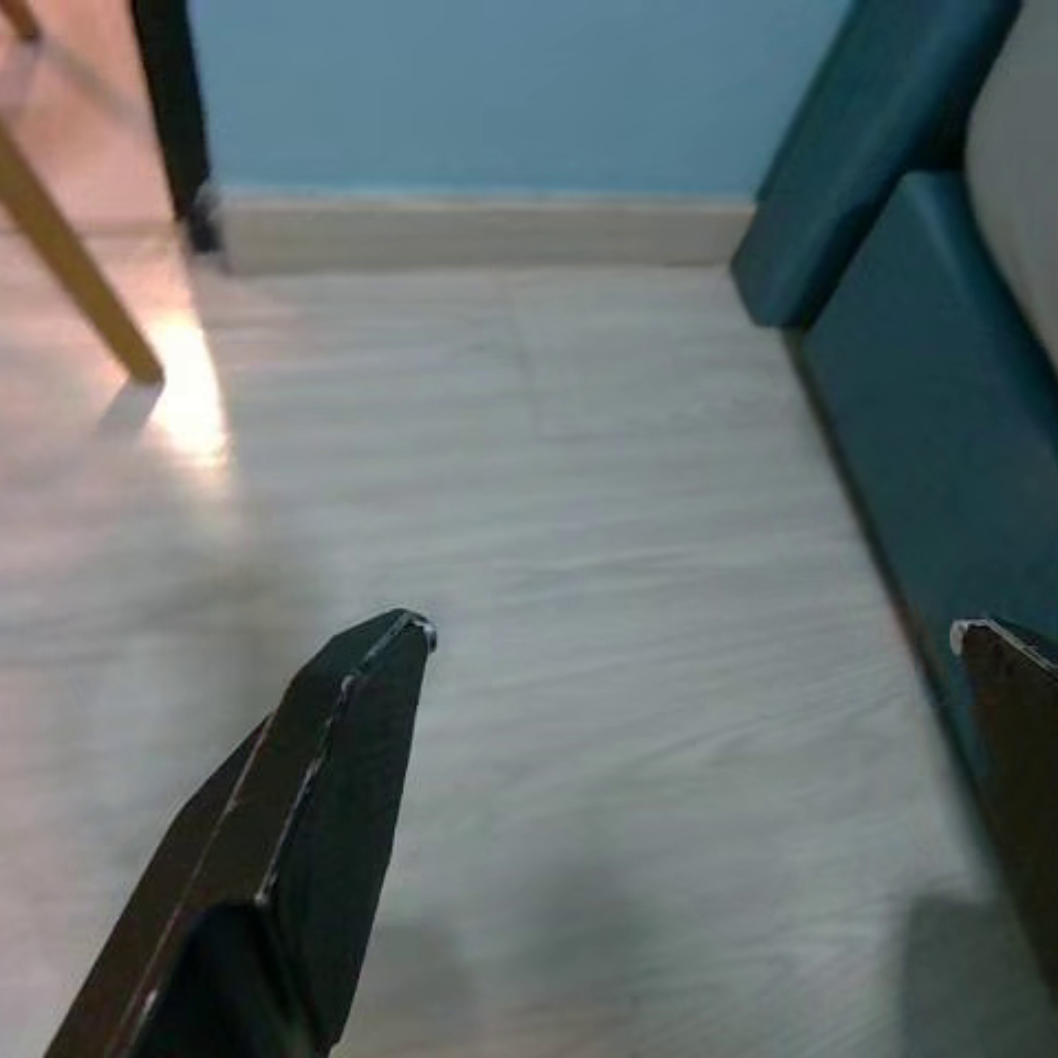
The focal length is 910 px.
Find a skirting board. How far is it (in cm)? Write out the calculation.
Pixel: (272, 232)
Edge pixels: (221, 233), (743, 233)
Size in pixels = 743 - 221 = 522 px
Real size ~ 46.9 cm
Depth = focal length * real size / size in pixels = 910 * 46.9 / 522 = 81.8 cm
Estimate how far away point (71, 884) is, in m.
0.496
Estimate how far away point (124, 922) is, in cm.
6.7
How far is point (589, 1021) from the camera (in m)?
0.526
